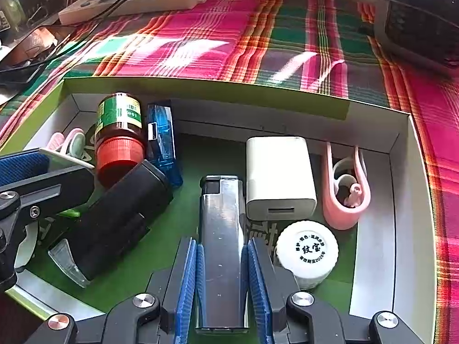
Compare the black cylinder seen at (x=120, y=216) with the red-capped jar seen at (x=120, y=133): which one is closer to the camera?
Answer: The black cylinder
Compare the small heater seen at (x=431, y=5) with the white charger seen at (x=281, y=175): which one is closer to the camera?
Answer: The white charger
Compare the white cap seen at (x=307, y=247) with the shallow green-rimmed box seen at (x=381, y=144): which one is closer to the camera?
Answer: The white cap
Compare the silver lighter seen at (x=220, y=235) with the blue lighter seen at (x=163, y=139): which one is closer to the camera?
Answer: The silver lighter
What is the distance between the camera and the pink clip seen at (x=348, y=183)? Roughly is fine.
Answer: About 5 in
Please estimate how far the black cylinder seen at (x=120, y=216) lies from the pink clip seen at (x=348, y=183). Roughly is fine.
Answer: About 4 in
